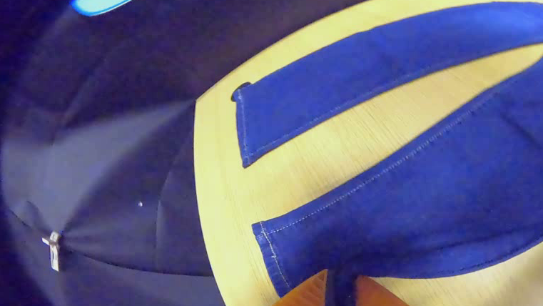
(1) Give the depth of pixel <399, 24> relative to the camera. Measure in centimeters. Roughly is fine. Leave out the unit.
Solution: 30
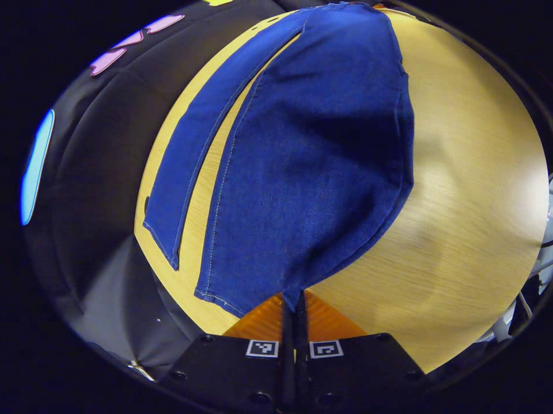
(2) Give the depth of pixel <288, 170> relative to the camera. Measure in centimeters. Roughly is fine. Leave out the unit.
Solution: 16
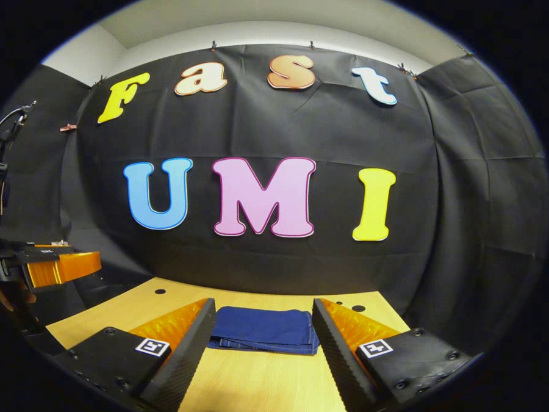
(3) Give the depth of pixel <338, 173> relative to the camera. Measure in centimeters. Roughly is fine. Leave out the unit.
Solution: 67
